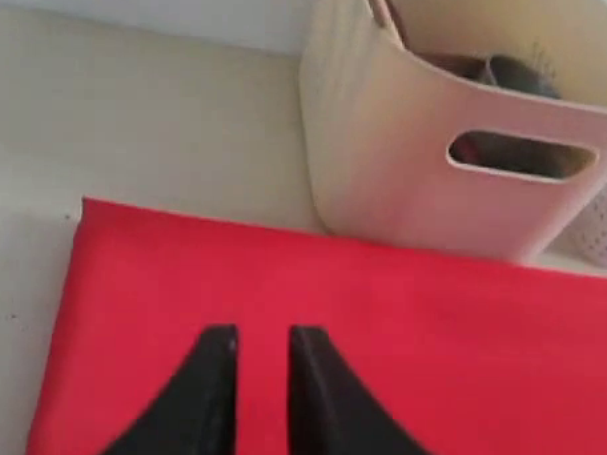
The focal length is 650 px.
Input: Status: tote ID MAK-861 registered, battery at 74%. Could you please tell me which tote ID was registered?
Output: The registered tote ID is MAK-861.
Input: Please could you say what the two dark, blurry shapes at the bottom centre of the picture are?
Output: They are the fingers of the gripper.
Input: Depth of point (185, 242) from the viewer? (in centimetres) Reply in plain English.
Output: Point (185, 242) sits about 35.8 cm away.
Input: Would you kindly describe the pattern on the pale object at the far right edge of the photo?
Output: Many small holes
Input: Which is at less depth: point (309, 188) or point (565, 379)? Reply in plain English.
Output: The closer one is point (565, 379).
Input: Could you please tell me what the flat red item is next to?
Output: The flat red item is next to a cream bin with a handle slot.
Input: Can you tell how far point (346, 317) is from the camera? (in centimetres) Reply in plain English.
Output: It's roughly 35.3 cm from the lens.
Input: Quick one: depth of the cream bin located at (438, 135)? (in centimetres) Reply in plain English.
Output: About 33.1 cm.
